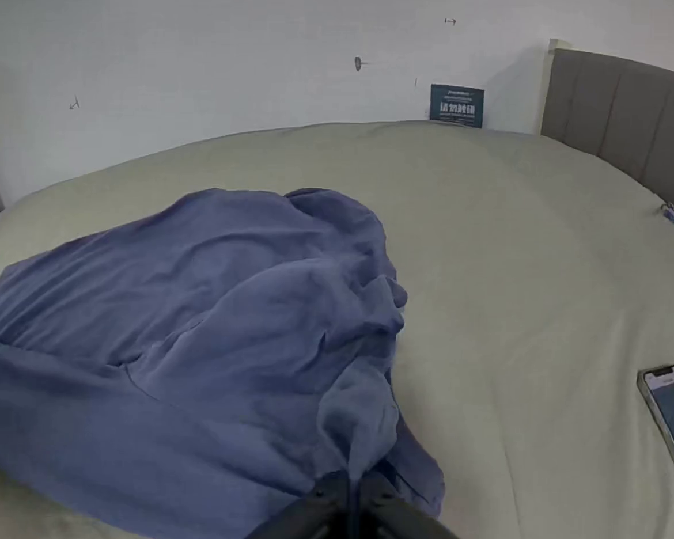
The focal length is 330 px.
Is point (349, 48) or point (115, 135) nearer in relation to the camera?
point (349, 48)

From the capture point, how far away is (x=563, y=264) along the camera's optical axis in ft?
0.972

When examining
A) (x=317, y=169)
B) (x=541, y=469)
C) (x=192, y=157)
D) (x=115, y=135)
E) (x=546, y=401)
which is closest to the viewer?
(x=541, y=469)

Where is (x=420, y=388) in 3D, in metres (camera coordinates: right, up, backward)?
(0.055, -0.077, -0.200)

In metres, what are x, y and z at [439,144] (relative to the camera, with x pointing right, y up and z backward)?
(0.215, 0.277, -0.663)

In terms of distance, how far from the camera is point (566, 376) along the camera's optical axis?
0.194 metres

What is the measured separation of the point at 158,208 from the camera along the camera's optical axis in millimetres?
479

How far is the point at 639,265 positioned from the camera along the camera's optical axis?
0.284 metres

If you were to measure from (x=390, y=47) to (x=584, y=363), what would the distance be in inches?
38.88

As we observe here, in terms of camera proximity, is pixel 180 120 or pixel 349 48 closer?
pixel 349 48

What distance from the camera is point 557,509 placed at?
12.3cm

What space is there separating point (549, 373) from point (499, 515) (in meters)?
0.114

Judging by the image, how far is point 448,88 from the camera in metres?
0.914

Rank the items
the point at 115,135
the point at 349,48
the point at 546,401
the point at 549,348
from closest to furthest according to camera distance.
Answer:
the point at 546,401
the point at 549,348
the point at 349,48
the point at 115,135

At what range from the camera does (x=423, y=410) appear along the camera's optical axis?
0.616 feet

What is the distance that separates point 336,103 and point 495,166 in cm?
60.1

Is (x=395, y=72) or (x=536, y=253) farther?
(x=395, y=72)

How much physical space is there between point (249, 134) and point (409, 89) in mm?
499

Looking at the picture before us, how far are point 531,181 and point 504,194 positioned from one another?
0.099m

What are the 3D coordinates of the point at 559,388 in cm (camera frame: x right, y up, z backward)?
(16.0, -7.9, -18.7)

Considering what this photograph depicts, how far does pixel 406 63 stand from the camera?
34.50 inches

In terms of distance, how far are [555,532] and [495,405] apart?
9.2 cm

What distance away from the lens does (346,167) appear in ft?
1.774
